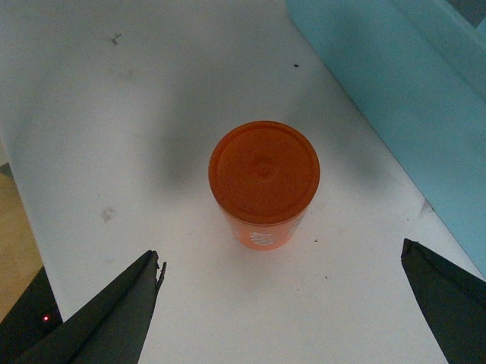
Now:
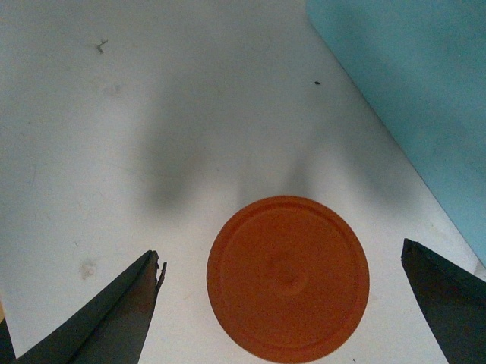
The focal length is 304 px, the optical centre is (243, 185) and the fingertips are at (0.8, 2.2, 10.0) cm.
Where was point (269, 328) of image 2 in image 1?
[250, 203]
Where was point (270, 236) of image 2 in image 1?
[251, 147]
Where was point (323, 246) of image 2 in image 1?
[289, 153]
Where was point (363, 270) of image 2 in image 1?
[316, 167]
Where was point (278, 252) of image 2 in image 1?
[257, 156]
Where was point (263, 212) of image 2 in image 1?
[247, 132]
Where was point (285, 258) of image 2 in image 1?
[262, 161]
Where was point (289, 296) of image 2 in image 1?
[264, 183]
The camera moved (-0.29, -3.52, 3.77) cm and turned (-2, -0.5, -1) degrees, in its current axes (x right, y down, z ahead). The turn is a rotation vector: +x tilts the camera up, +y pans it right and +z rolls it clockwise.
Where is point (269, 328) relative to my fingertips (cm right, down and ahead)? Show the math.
In image 1: (250, 203)
Lens distortion: small
With the camera's turn undone = (250, 203) rotated by (2, 0.5, 1) degrees = (252, 193)
Shift in y = 193 - 328 = -135 px
Pixels from centre = 193 - 185 = 8 px
Depth = (focal length * move down - pixels from centre * move ahead) / shift = (304 * (-3.52) - 8 * 3.77) / (-135) = (-1070.08 - 30.16) / (-135) = -1100.24 / (-135) = 8.1 cm
Right of the camera = (x - centre x) * depth / focal length = (269 - 243) * 8.1 / 304 = 0.7 cm
Down from the camera = (y - centre y) * depth / focal length = (328 - 185) * 8.1 / 304 = 3.8 cm
Offset = (right, down, depth) - fingertips = (0.7, 3.8, 8.1) - (0.8, 2.2, 10.0) = (-0.1, 1.6, -1.9) cm
Would the fingertips close on that exact spot? yes
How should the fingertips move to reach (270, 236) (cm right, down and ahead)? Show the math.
In image 1: (251, 147)
Lens distortion: small
With the camera's turn undone = (251, 147) rotated by (2, 0.5, 1) degrees = (254, 136)
Shift in y = 136 - 236 = -100 px
Pixels from centre = 136 - 185 = -49 px
Depth = (focal length * move down - pixels from centre * move ahead) / shift = (304 * (-3.52) - (-49) * 3.77) / (-100) = (-1070.08 - (-184.73)) / (-100) = -885.35 / (-100) = 8.9 cm
Right of the camera = (x - centre x) * depth / focal length = (270 - 243) * 8.9 / 304 = 0.8 cm
Down from the camera = (y - centre y) * depth / focal length = (236 - 185) * 8.9 / 304 = 1.5 cm
Offset = (right, down, depth) - fingertips = (0.8, 1.5, 8.9) - (0.8, 2.2, 10.0) = (0.0, -0.7, -1.1) cm
Would the fingertips close on that exact spot? maybe
